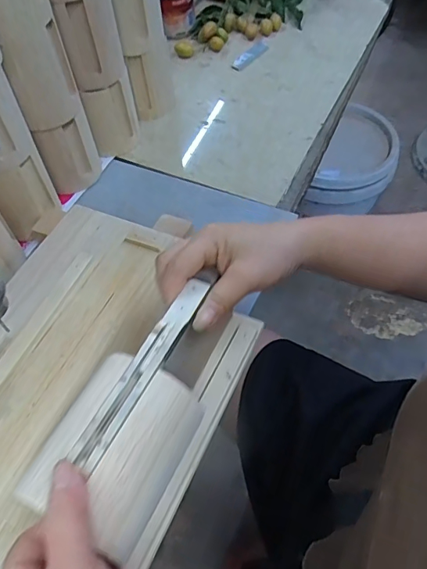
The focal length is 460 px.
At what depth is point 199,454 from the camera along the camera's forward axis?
33.2 cm

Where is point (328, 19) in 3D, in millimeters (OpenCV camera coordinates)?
(191, -437, 734)

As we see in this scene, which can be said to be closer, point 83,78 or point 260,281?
point 260,281

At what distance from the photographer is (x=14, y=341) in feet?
1.370

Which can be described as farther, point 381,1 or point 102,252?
point 381,1

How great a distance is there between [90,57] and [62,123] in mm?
79

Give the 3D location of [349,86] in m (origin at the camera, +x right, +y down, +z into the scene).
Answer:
(0.207, -0.301, 0.678)

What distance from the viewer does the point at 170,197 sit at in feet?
1.814

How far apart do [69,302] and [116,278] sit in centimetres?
4.9

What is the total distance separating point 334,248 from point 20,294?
0.302 meters

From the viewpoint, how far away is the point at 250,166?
57.4 centimetres

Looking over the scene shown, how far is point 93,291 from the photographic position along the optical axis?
444 mm

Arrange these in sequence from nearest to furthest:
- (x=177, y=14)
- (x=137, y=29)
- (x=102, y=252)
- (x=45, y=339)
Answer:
(x=45, y=339) → (x=102, y=252) → (x=137, y=29) → (x=177, y=14)

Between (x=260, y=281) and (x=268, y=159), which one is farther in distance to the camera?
(x=268, y=159)

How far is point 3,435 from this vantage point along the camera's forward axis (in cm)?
37.1

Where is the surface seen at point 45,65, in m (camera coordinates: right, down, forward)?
(-0.168, -0.220, 0.446)

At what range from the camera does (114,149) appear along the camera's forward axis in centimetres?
58.7

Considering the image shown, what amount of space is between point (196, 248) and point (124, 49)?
1.146ft

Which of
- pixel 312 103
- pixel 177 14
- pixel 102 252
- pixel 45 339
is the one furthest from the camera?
pixel 177 14

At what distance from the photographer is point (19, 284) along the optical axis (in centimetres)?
45.3

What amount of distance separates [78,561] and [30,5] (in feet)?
1.440

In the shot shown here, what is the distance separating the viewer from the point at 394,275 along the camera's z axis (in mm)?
355

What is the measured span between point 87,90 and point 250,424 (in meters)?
0.436
